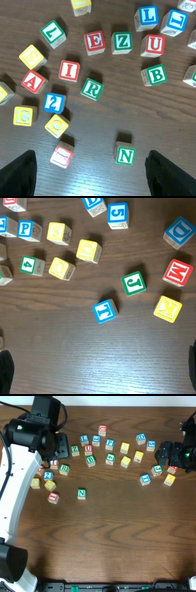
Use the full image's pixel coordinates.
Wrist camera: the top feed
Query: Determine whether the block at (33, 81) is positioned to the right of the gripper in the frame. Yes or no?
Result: No
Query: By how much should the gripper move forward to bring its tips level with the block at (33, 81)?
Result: Something like 19.8 cm.
